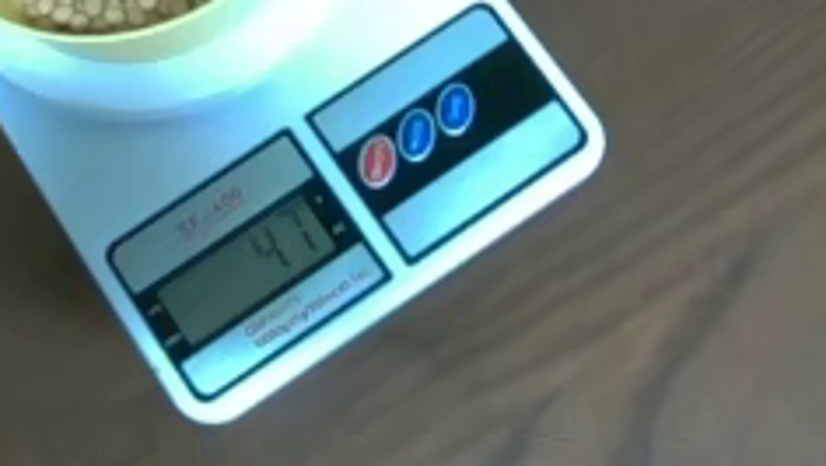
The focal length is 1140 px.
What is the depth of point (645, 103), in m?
0.359
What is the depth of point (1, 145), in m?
0.380
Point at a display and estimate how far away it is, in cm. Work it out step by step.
Pixel: (285, 243)
Endpoints: (172, 320), (317, 221)
Size in the image = √((317 - 172)² + (320 - 221)²) = 176 px
Physical size ≈ 5.2 cm
Distance from the camera = focal length · physical size / size in the image = 1140 · 5.2 / 176 = 33.7 cm
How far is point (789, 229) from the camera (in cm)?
34.1
